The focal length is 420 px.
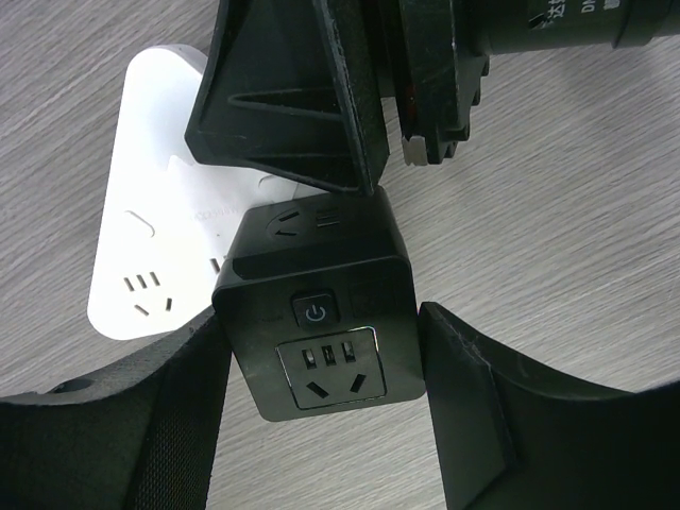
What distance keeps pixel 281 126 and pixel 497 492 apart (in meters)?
0.11

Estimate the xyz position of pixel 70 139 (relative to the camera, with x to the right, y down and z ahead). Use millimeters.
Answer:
(-134, -58, 205)

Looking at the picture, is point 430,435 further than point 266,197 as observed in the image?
Yes

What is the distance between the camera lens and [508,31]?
9.3 cm

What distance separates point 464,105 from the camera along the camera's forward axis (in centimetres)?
10.3

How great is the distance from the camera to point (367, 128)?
109 millimetres

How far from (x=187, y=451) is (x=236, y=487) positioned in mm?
194

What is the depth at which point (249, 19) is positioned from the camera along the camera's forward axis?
11.1cm

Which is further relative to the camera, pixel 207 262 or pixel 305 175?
pixel 207 262

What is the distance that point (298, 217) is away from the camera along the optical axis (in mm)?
148

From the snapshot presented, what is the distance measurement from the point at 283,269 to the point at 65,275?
16.9cm

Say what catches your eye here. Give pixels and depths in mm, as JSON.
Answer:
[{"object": "black cube plug", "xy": [319, 319], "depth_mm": 123}, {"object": "white socket block", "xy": [148, 213], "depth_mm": 169}]

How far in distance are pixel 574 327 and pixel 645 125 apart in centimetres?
10.5

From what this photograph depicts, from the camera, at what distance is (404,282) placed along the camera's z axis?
0.389 ft

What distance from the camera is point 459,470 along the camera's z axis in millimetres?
101

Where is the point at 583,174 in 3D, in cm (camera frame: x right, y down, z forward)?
(11.8, -4.0, 20.0)

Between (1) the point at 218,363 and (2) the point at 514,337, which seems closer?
(1) the point at 218,363

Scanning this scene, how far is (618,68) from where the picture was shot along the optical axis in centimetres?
18.7
